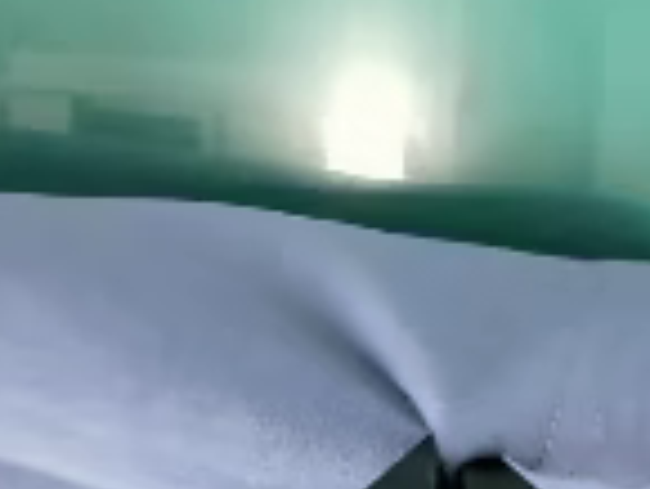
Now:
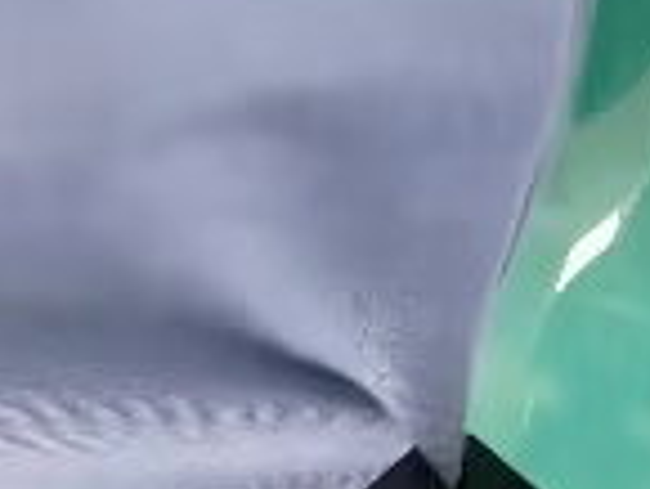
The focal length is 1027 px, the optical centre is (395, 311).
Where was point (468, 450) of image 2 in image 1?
on the gripper
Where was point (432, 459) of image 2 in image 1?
on the gripper
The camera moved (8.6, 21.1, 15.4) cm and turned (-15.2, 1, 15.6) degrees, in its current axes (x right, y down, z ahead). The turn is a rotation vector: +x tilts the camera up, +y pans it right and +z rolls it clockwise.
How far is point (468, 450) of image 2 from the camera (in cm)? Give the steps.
In image 1: it moves with the camera, so can't triangulate
Depth by eye ~ 15.9 cm
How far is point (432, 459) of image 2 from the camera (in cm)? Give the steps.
In image 1: it moves with the camera, so can't triangulate
Depth by eye ~ 15.5 cm
